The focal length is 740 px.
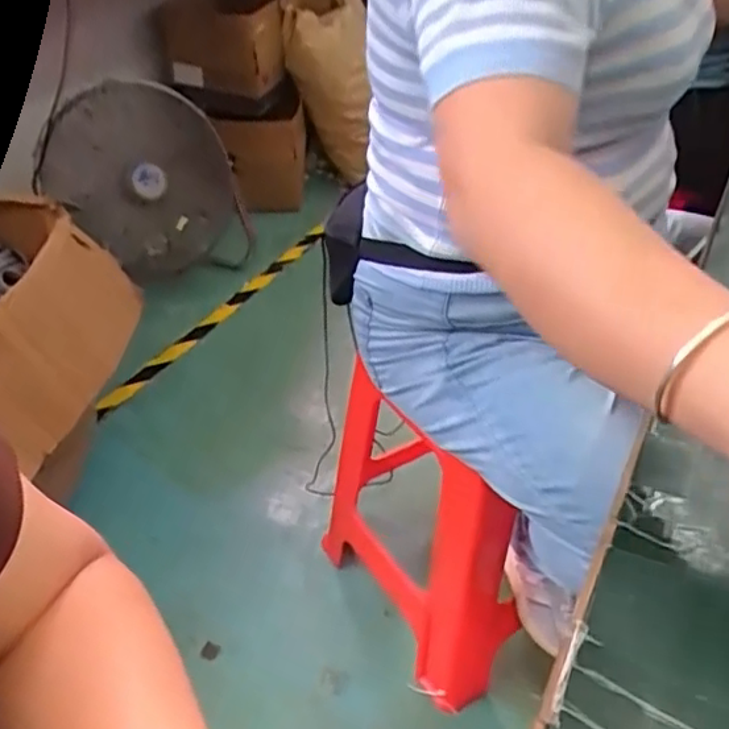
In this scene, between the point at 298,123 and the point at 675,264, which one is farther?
the point at 298,123

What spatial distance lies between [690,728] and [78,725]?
228 millimetres

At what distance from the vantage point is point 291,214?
188.7 centimetres

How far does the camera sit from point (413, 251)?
2.298 feet

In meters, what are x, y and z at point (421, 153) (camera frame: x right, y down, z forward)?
(0.049, -0.183, 0.640)

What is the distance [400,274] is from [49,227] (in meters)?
0.759

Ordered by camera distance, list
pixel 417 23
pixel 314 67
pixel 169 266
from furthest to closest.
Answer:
pixel 314 67
pixel 169 266
pixel 417 23

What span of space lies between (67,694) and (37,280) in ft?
3.519

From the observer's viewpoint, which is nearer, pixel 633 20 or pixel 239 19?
pixel 633 20

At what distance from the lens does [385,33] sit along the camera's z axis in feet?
1.931

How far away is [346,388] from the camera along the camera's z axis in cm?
118.5

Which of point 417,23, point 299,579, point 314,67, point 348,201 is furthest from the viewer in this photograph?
point 314,67

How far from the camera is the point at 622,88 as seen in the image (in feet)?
1.880

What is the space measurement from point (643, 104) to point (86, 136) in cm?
132.7

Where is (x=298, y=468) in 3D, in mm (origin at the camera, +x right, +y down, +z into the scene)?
(-120, 190, 1340)

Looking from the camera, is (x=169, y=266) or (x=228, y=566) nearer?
(x=228, y=566)

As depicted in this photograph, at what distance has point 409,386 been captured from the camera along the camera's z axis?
756 millimetres

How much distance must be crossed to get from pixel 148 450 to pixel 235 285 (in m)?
0.527

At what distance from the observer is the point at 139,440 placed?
1.511 metres

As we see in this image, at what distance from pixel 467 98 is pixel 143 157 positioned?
4.424 feet

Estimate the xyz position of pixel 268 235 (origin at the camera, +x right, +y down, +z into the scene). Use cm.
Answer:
(-24.3, -32.6, 185.7)

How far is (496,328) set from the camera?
0.698 m

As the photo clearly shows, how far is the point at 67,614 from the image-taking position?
31.8 centimetres
